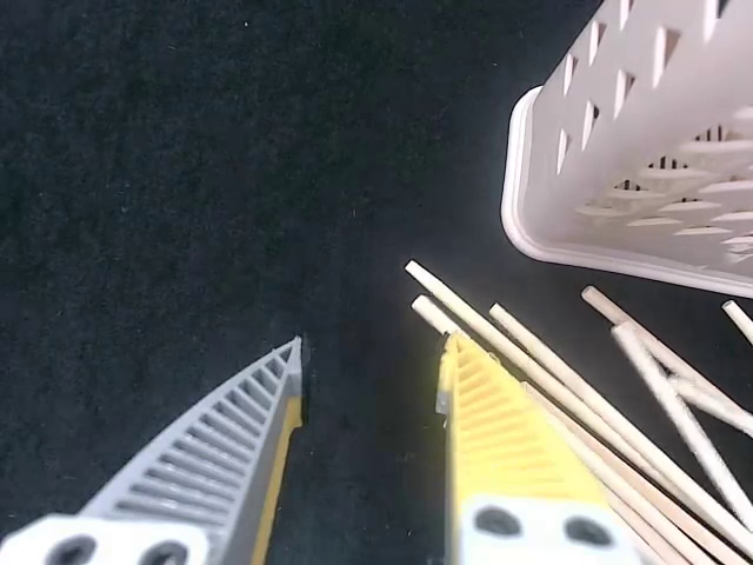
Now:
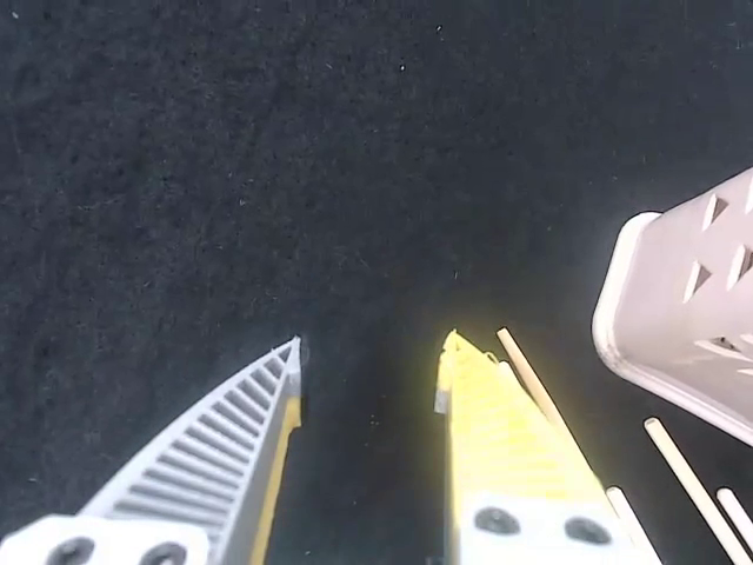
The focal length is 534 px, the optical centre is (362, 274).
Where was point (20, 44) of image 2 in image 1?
out of view
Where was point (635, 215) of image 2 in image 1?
[522, 96]
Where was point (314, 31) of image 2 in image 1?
[148, 16]
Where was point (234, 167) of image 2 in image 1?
[108, 176]
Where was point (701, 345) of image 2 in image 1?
[584, 207]
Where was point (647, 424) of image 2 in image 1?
[584, 293]
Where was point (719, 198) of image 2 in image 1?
[574, 53]
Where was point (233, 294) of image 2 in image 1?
[143, 296]
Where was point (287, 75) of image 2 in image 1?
[134, 69]
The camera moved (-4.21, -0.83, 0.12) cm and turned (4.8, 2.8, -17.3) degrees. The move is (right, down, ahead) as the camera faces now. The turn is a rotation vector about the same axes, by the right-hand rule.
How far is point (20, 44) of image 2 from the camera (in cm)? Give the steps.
Match in image 1: out of view, so can't triangulate
Estimated depth: about 18.6 cm
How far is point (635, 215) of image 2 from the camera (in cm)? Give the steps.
Match in image 1: (522, 96)
Lens distortion: small
Corrected for the turn = (522, 96) rotated by (-4.8, -2.8, 17.3) degrees = (529, 195)
Shift in x = 529 - 635 = -106 px
Pixels from centre = 529 - 362 = 167 px
Depth = (focal length * move right - pixels from centre * move ahead) / shift = (534 * (-4.21) - 167 * 0.12) / (-106) = (-2248.14 - 20.04) / (-106) = -2268.18 / (-106) = 21.4 cm
